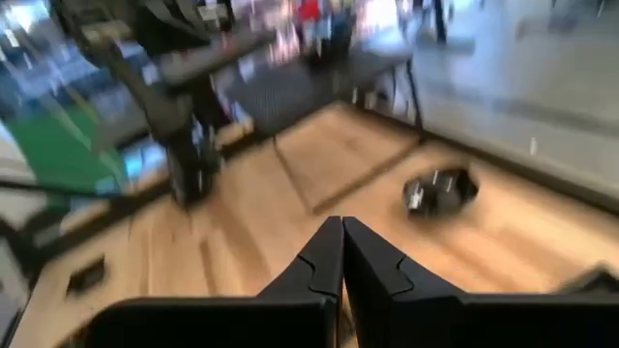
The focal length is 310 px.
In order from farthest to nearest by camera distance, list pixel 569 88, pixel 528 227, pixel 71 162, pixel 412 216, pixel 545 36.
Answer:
pixel 71 162 > pixel 545 36 > pixel 569 88 > pixel 412 216 > pixel 528 227

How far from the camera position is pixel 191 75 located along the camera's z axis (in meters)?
1.070

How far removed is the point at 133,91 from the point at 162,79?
1.748 feet

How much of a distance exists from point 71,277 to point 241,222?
33.7cm

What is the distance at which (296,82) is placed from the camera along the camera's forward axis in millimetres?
508

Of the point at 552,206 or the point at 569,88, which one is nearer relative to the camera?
the point at 552,206

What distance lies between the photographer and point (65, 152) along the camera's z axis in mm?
2891

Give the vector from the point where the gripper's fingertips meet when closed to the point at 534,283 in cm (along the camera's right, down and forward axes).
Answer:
(19.4, 8.3, 18.1)

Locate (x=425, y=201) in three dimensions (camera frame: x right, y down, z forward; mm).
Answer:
(138, 34, 393)

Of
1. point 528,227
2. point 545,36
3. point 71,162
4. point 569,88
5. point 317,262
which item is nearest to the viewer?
point 317,262

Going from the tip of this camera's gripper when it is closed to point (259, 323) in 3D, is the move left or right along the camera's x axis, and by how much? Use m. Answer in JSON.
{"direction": "left", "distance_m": 0.017}

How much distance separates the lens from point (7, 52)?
2.628m

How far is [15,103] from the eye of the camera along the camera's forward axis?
8.930 ft

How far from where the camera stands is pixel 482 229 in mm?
355

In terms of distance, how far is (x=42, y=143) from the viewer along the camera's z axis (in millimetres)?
2791

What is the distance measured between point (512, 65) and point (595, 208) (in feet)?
8.130

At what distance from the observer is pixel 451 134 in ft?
1.600

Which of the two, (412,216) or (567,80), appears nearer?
(412,216)

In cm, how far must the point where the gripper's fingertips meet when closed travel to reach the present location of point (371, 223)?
32.3

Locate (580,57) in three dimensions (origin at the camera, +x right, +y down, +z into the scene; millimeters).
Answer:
(1790, -790, 2101)

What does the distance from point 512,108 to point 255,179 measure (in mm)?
1915

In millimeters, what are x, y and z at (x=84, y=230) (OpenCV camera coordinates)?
(-493, 120, 665)

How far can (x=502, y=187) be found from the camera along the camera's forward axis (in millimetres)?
391

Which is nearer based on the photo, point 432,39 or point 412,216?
point 412,216

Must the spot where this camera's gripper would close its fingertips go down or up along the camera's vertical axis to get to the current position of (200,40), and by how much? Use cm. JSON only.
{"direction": "up", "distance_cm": 16.1}

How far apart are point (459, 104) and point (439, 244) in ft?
6.825

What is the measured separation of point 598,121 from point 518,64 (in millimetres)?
896
